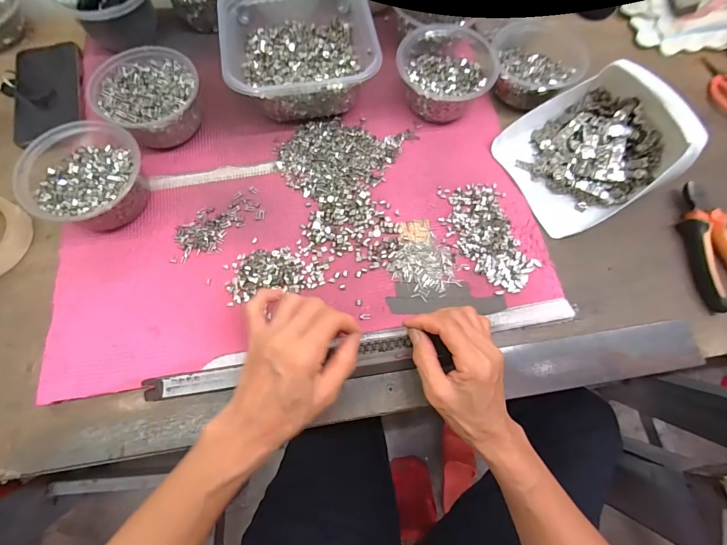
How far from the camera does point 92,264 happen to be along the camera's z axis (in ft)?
1.262

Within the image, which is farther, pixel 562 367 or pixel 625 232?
pixel 625 232

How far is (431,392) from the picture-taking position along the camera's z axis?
0.309 metres

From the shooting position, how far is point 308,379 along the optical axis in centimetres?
27.7

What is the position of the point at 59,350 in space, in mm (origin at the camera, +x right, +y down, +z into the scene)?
(-294, 75, 351)

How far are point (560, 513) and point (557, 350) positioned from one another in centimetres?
14.4

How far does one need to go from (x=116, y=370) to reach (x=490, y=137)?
1.592 feet

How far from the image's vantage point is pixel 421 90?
1.384ft

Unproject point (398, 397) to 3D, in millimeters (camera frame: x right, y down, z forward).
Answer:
(34, 124, 358)

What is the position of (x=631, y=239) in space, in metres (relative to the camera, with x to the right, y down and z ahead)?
(0.310, -0.038, 0.419)

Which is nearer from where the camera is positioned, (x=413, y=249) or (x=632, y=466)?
(x=413, y=249)

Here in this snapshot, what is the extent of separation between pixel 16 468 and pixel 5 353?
0.110 meters

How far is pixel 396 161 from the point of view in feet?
1.443

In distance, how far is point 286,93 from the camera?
0.402 meters

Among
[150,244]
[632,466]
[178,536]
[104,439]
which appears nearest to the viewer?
[178,536]

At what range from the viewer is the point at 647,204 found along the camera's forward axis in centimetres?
43.8

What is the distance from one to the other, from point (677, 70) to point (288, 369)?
684 millimetres

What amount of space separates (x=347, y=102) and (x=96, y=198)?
29.2 centimetres

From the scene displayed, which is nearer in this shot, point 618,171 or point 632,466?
point 618,171

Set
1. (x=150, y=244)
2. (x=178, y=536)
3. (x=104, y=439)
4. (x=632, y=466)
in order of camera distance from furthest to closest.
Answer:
(x=632, y=466) > (x=150, y=244) > (x=104, y=439) > (x=178, y=536)

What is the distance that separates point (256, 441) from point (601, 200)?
0.442 meters

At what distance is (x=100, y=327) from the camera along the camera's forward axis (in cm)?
36.1

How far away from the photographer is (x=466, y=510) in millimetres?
486
